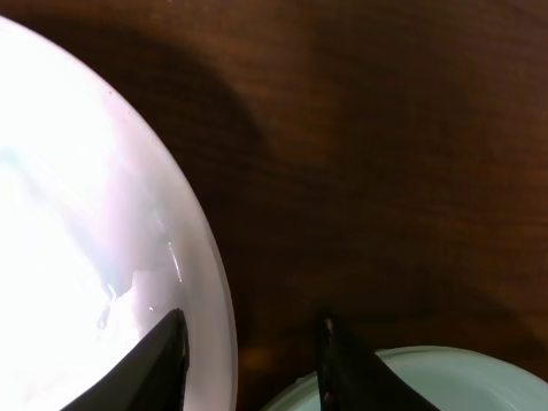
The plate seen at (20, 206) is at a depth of 4.6 in.
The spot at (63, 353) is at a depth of 4.9 in.
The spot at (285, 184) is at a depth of 6.2 in.
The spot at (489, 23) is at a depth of 7.3 in.
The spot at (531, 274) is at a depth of 7.3 in.
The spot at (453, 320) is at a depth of 6.8 in.
